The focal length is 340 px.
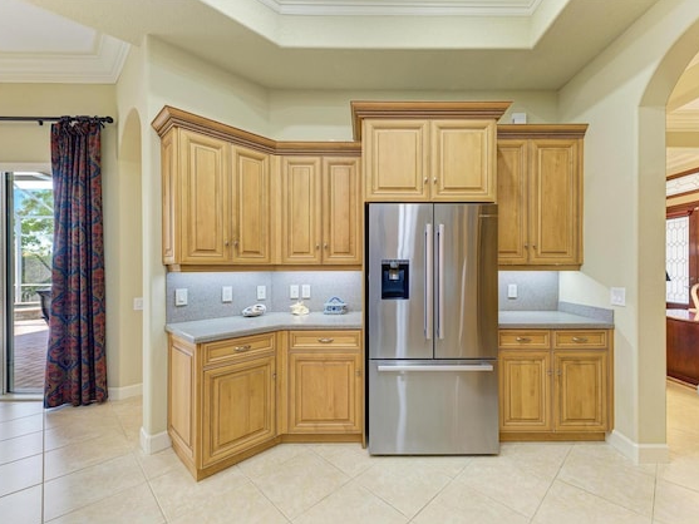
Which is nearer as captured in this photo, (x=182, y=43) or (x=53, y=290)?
(x=182, y=43)

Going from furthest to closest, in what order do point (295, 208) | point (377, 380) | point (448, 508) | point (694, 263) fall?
point (694, 263) → point (295, 208) → point (377, 380) → point (448, 508)

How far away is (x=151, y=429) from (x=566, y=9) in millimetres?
4172

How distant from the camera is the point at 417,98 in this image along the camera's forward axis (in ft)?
10.8

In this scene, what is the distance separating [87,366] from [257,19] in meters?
3.48

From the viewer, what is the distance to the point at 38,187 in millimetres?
3725

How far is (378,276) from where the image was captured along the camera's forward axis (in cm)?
245

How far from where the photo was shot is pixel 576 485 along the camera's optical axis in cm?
207

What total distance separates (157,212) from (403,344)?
2.10 m

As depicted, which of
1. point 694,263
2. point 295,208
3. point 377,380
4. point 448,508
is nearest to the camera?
point 448,508

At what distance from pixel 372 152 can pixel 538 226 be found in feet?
5.22

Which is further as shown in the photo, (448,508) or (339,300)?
(339,300)

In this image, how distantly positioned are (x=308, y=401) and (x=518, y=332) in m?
1.71

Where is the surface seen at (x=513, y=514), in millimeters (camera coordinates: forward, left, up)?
(1856, -920, -1408)

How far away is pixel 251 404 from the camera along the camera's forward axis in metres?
2.47

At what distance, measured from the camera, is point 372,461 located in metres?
2.40

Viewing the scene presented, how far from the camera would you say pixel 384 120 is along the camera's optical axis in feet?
8.27

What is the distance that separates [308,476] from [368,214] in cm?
183

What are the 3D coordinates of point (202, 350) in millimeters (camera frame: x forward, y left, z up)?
(2253, 944, -575)

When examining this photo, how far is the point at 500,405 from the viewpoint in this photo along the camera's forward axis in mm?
2563

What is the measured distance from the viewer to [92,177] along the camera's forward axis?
3414 millimetres

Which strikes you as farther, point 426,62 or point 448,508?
point 426,62

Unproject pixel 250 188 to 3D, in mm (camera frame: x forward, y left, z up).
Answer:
(2855, 811, 606)
